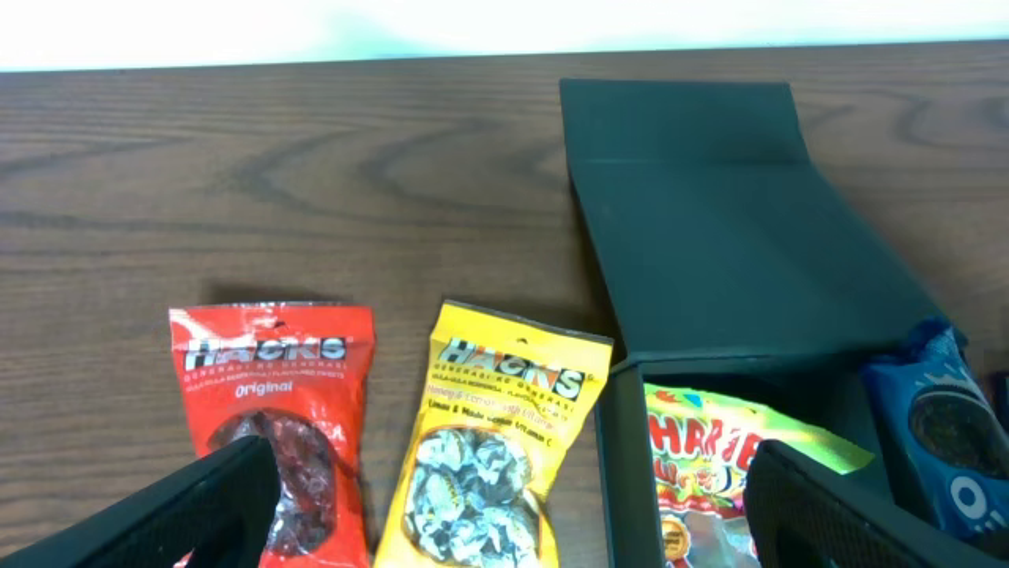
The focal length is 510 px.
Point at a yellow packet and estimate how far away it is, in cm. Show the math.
Location: (516, 369)
Endpoints: (413, 433), (557, 469)
Size in pixels = sqrt((557 - 413)^2 + (469 - 433)^2) = 148 px
True size ≈ 8.5 cm
Distance = focal length * true size / size in pixels = 510 * 8.5 / 148 = 29.3 cm
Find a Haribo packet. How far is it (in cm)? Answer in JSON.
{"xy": [710, 426], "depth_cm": 30.2}
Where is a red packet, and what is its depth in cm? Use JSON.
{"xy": [271, 357], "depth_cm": 29.8}
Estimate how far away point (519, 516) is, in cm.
27.9
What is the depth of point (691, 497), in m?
0.295
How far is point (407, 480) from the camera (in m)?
0.289
